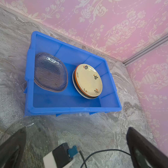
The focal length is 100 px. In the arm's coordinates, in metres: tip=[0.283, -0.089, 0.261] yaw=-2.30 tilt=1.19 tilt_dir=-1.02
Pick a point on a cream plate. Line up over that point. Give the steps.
Cream plate: at (89, 78)
Going straight down, the gripper lands at: (18, 146)
Error right in the image: about 0.228 m
Error up in the image: about 0.256 m
Image right, in the arm's axes = (cos(yaw), sin(yaw)) = (cos(-2.30), sin(-2.30)) = (-0.666, -0.746)
Image up, in the arm's axes = (-sin(yaw), cos(yaw)) = (0.746, -0.666)
Move = error right * image right + error up * image up = 0.228 * (-0.666, -0.746) + 0.256 * (0.746, -0.666) = (0.039, -0.341) m
New position = tip + move = (0.283, -0.089) + (0.039, -0.341) = (0.322, -0.430) m
Length of the move = sqrt(0.039^2 + (-0.341)^2) = 0.343 m
Already lined up (within 0.02 m)? 0.343 >= 0.02, so no
